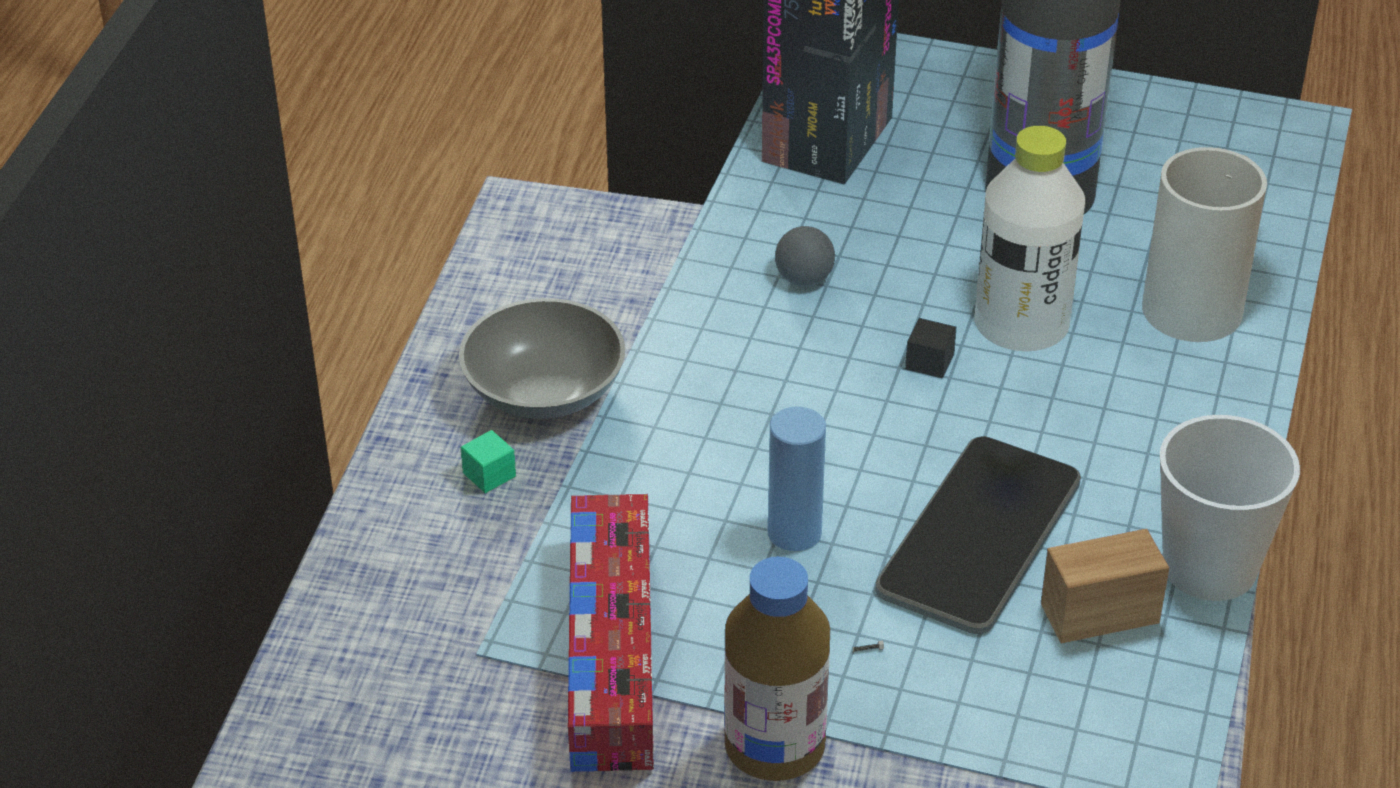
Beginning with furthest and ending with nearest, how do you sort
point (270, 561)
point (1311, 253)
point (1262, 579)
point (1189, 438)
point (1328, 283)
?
point (1328, 283) → point (1262, 579) → point (270, 561) → point (1311, 253) → point (1189, 438)

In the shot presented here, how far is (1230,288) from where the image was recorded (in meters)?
1.575

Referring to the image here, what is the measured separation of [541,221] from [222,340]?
236mm

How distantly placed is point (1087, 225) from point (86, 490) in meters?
0.683

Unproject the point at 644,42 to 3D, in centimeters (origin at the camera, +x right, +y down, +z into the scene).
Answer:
(-4.6, -29.2, 206.7)

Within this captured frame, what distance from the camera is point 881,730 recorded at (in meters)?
1.360

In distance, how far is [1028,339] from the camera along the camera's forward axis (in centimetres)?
158.8

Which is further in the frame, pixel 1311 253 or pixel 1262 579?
pixel 1262 579

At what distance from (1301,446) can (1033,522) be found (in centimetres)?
146.2

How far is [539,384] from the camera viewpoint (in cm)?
156.7

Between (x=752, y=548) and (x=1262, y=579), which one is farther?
(x=1262, y=579)

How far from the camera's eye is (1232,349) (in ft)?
5.234

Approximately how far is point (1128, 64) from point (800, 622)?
84.9 centimetres

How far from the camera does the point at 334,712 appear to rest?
1374mm

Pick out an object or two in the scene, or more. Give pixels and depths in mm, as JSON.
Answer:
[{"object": "bottle", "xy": [776, 674], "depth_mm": 1277}, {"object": "ball", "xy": [804, 256], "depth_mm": 1617}]

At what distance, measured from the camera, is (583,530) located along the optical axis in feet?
4.663

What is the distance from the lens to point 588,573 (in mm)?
1396

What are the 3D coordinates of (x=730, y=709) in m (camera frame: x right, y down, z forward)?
(0.016, 0.167, 1.317)
